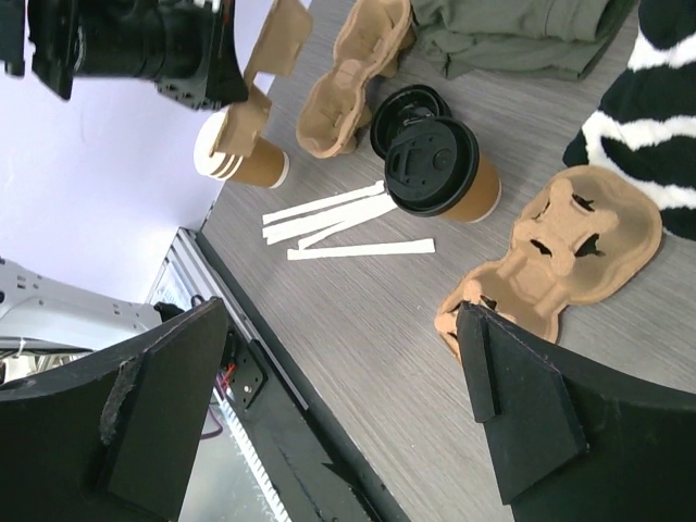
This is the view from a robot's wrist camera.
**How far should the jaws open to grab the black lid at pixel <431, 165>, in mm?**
Maybe 83 mm.

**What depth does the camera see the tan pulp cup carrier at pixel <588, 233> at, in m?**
Somewhere near 0.313 m.

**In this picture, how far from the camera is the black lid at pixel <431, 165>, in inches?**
That's 14.1 in.

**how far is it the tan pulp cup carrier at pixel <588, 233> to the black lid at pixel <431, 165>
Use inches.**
It comes to 5.2 in.

